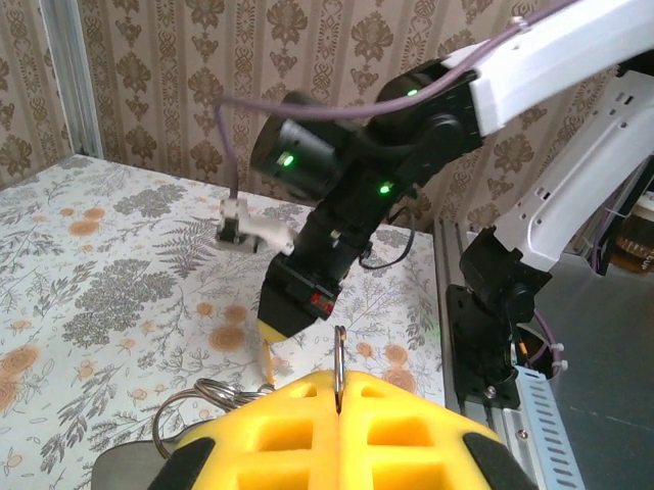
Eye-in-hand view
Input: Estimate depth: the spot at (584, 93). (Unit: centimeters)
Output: Approximately 62.0 centimeters
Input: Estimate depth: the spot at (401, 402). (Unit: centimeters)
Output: Approximately 7.4 centimeters
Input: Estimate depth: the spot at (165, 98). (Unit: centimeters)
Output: Approximately 75.2 centimeters
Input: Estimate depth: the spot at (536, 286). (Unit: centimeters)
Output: Approximately 42.6 centimeters
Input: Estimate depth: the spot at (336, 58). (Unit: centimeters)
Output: Approximately 65.8 centimeters
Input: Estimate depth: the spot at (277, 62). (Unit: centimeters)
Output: Approximately 67.8 centimeters
